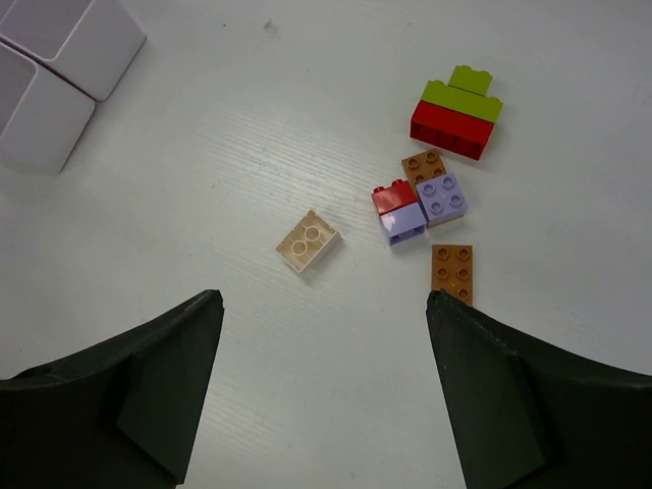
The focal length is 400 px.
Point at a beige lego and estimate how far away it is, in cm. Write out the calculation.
Pixel: (308, 242)
Edges: (288, 264), (326, 222)
Apparent size = √((326 − 288)² + (264 − 222)²) = 57 px
Real size ≈ 4.7 cm
Depth = focal length × real size / apparent size = 400 × 4.7 / 57 = 33.0 cm
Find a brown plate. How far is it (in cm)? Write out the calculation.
Pixel: (451, 270)
Edges: (432, 275), (472, 275)
Apparent size = 472 − 432 = 40 px
Real size ≈ 3.0 cm
Depth = focal length × real size / apparent size = 400 × 3.0 / 40 = 30.0 cm
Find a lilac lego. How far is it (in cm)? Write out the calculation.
Pixel: (442, 197)
Edges: (435, 178), (449, 220)
Apparent size = √((449 − 435)² + (220 − 178)²) = 44 px
Real size ≈ 3.4 cm
Depth = focal length × real size / apparent size = 400 × 3.4 / 44 = 30.9 cm
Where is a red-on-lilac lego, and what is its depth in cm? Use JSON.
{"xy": [397, 212], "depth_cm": 31.2}
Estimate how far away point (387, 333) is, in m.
0.324
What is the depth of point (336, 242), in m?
0.348
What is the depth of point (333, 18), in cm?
39.7
